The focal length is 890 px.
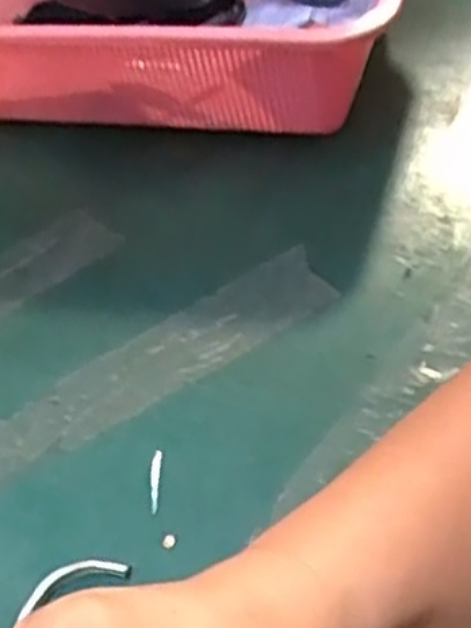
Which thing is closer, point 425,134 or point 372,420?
point 372,420

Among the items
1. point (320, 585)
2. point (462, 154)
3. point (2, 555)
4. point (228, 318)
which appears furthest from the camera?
point (462, 154)

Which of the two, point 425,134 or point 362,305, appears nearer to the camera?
point 362,305

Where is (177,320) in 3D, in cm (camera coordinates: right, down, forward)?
(-2.8, 0.3, 43.0)

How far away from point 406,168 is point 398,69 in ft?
0.267

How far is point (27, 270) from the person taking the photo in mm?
464

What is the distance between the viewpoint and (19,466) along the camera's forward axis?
37.6 centimetres

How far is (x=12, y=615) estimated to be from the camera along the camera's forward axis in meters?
0.327

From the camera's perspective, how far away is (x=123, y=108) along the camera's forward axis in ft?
1.728

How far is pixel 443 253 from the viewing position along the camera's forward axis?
44.3cm

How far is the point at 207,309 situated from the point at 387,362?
0.092 m

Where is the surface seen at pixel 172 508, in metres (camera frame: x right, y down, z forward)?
(-0.025, 0.079, 0.355)

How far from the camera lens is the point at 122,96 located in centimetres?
51.8

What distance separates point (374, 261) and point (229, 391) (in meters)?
0.106

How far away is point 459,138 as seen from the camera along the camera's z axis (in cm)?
49.9

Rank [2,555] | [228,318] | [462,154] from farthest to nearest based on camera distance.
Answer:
1. [462,154]
2. [228,318]
3. [2,555]

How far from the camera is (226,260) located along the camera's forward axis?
18.18 inches

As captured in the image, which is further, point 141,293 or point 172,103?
point 172,103

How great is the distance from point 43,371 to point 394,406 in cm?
16.3

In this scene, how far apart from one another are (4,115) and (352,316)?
10.80 inches

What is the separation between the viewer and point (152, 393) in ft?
1.303

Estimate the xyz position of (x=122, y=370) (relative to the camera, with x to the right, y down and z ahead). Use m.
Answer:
(-0.053, 0.026, 0.411)

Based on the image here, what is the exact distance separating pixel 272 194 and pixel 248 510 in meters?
0.201
